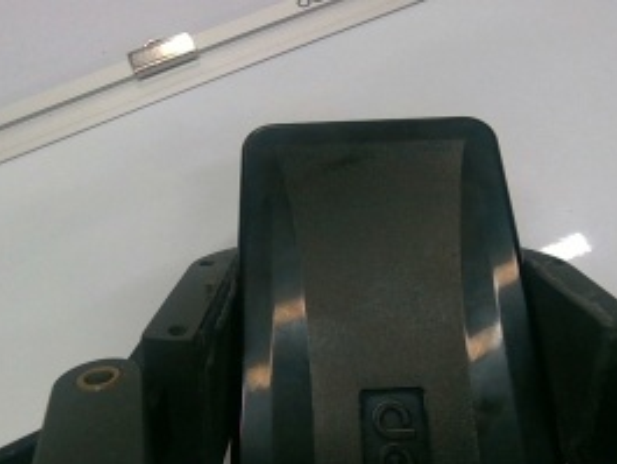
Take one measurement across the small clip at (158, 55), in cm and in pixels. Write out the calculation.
Actual size ≈ 1.9 cm
Edge pixels: (130, 66), (193, 42)
Size in pixels = √((193 − 130)² + (66 − 42)²) = 67 px
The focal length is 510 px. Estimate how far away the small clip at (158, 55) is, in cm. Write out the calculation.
Distance from the camera = focal length × actual size ÷ size in pixels = 510 × 1.9 ÷ 67 = 14.5 cm
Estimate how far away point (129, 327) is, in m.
0.12
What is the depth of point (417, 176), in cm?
9.2
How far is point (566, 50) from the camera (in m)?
0.14
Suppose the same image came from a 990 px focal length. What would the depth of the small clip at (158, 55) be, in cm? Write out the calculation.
Distance from the camera = focal length × actual size ÷ size in pixels = 990 × 1.9 ÷ 67 = 28.1 cm
